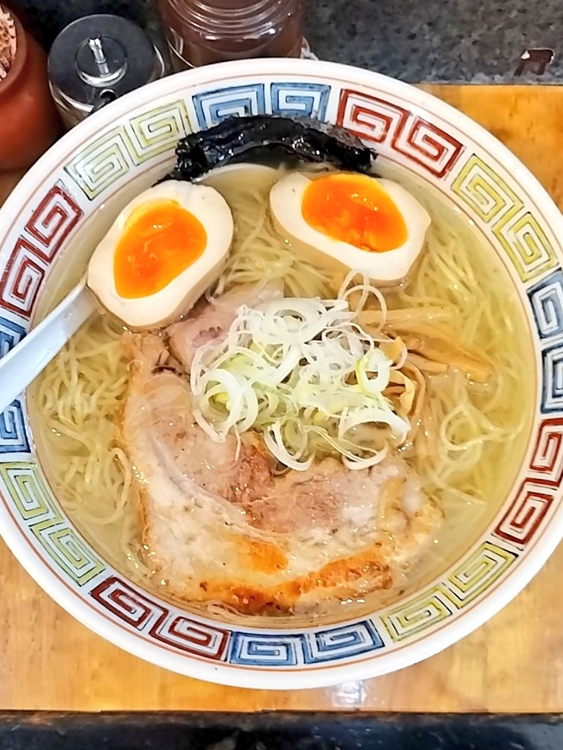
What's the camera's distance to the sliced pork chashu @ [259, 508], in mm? 431 millimeters
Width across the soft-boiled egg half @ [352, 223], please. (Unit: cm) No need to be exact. 4 centimeters
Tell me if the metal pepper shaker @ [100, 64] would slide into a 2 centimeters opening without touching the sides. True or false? False
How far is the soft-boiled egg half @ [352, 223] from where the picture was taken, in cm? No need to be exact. 44 centimeters
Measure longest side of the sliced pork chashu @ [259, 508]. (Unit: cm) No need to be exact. 11 centimeters
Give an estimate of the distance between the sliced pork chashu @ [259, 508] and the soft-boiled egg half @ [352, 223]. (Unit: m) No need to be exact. 0.11 meters
